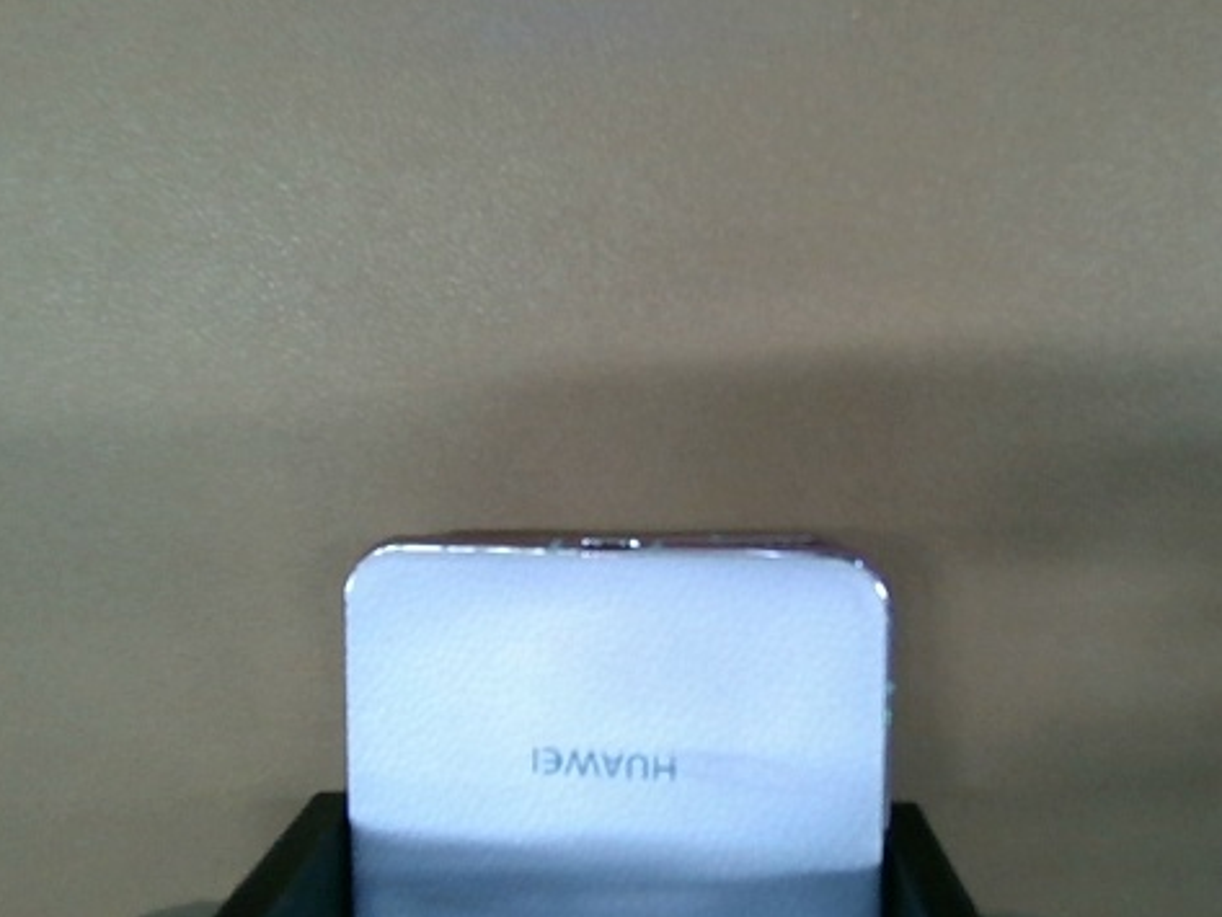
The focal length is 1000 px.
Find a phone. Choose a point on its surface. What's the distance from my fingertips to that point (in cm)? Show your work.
Where the fingertips would meet: pixel (627, 835), depth ~ 16.4 cm
Phone: pixel (621, 737), depth ~ 13.3 cm
Ahead = object depth - fingertip depth = 13.3 - 16.4 = -3.1 cm
Right of the fingertips ~ 0.1 cm
Down from the fingertips ~ -2.4 cm
Total distance = sqrt(ahead**2 + right**2 + down**2) = sqrt((-3.1)**2 + 0.1**2 + (-2.4)**2) = 3.9 cm
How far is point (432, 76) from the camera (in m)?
0.144
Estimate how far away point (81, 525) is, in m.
0.153
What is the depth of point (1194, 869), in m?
0.155
